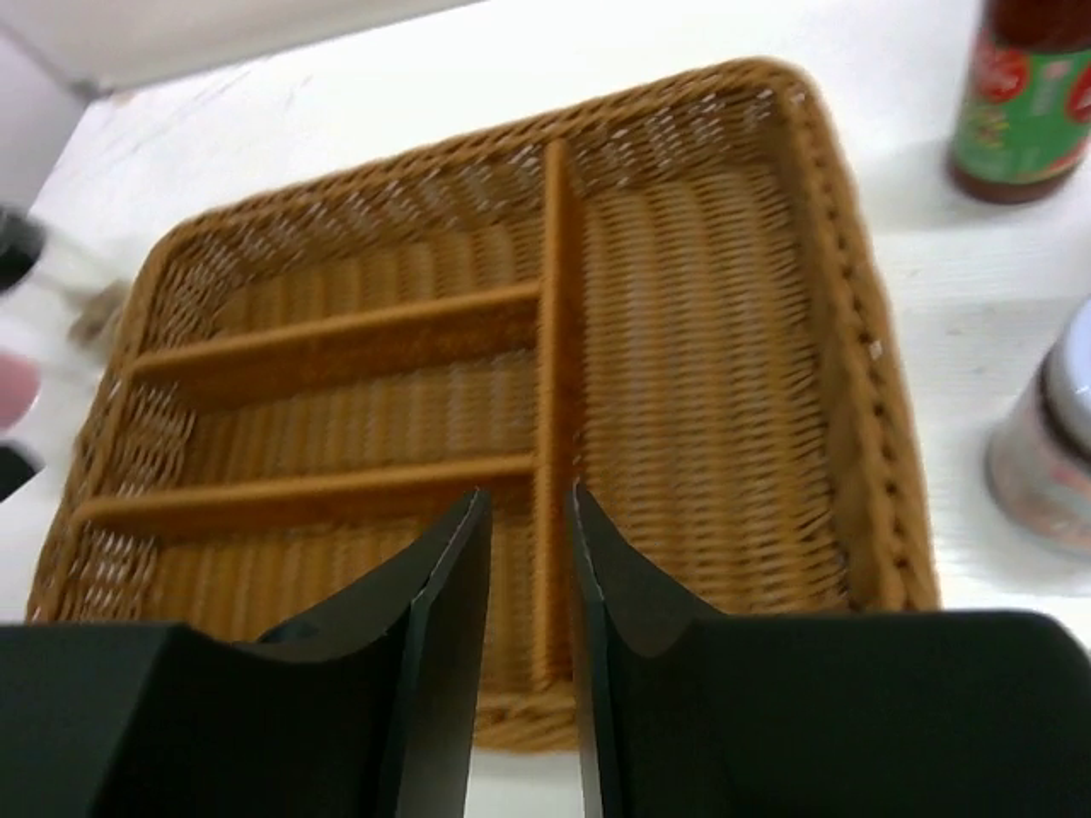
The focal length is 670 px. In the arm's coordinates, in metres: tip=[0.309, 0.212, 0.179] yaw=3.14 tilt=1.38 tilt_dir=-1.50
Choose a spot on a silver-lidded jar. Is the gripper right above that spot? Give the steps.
Silver-lidded jar: pixel (1049, 435)
Going straight down, the gripper lands at: (665, 622)
Gap right in the picture ~ 0.133 m
Gap up in the picture ~ 0.035 m
Picture right, in the arm's axes = (cos(yaw), sin(yaw)) = (cos(3.14), sin(3.14)) = (-1.000, 0.002)
Picture up, in the arm's axes = (-sin(yaw), cos(yaw)) = (-0.002, -1.000)
Move = gap right * picture right + gap up * picture up = 0.133 * (-1.000, 0.002) + 0.035 * (-0.002, -1.000) = (-0.133, -0.035) m
New position = tip + move = (0.309, 0.212) + (-0.133, -0.035) = (0.176, 0.177) m
Distance to move = sqrt((-0.133)**2 + (-0.035)**2) = 0.138 m
Lined up (within 0.02 m)? 0.138 >= 0.02, so no
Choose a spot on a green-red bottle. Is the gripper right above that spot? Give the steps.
Green-red bottle: pixel (1023, 103)
Going straight down, the gripper lands at: (665, 622)
Gap right in the picture ~ 0.168 m
Gap up in the picture ~ 0.172 m
Picture right, in the arm's axes = (cos(yaw), sin(yaw)) = (cos(3.14), sin(3.14)) = (-1.000, 0.002)
Picture up, in the arm's axes = (-sin(yaw), cos(yaw)) = (-0.002, -1.000)
Move = gap right * picture right + gap up * picture up = 0.168 * (-1.000, 0.002) + 0.172 * (-0.002, -1.000) = (-0.168, -0.172) m
New position = tip + move = (0.309, 0.212) + (-0.168, -0.172) = (0.141, 0.040) m
Distance to move = sqrt((-0.168)**2 + (-0.172)**2) = 0.240 m
Lined up (within 0.02 m)? 0.240 >= 0.02, so no
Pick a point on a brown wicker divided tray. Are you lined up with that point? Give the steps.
Brown wicker divided tray: pixel (853, 341)
Going straight down, the gripper lands at: (665, 622)
Gap right in the picture ~ 0.087 m
Gap up in the picture ~ 0.082 m
Picture right, in the arm's axes = (cos(yaw), sin(yaw)) = (cos(3.14), sin(3.14)) = (-1.000, 0.002)
Picture up, in the arm's axes = (-sin(yaw), cos(yaw)) = (-0.002, -1.000)
Move = gap right * picture right + gap up * picture up = 0.087 * (-1.000, 0.002) + 0.082 * (-0.002, -1.000) = (-0.087, -0.082) m
New position = tip + move = (0.309, 0.212) + (-0.087, -0.082) = (0.222, 0.130) m
Distance to move = sqrt((-0.087)**2 + (-0.082)**2) = 0.120 m
Lined up (within 0.02 m)? 0.120 >= 0.02, so no
